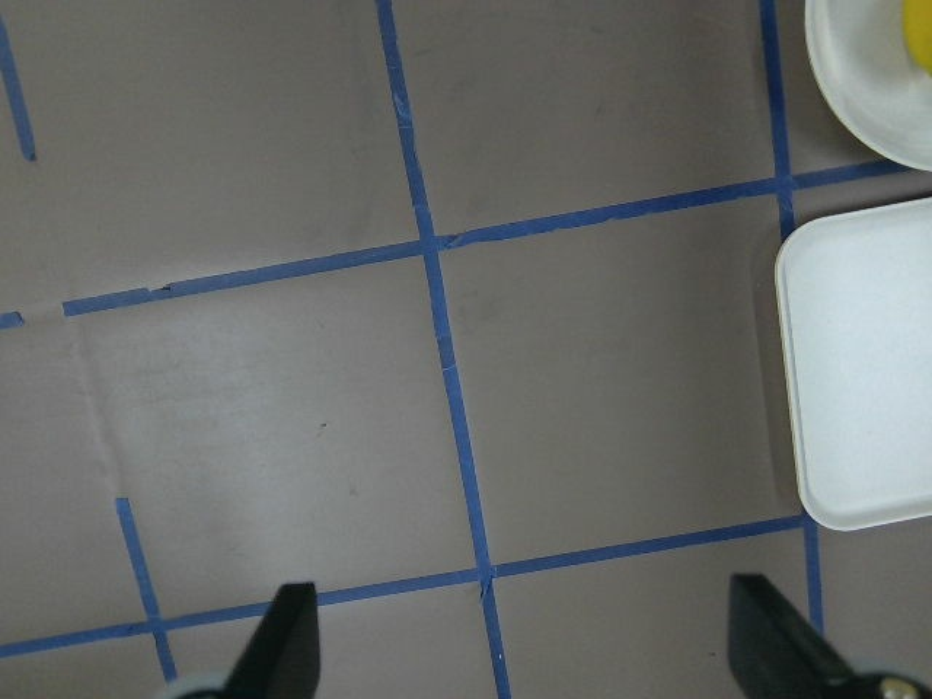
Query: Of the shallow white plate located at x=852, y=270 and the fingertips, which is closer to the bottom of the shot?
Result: the fingertips
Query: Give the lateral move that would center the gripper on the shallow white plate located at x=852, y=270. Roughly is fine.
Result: right 10 in
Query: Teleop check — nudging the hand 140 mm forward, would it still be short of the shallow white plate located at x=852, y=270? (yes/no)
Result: yes
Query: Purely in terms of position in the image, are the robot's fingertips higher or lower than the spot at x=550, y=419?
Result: lower
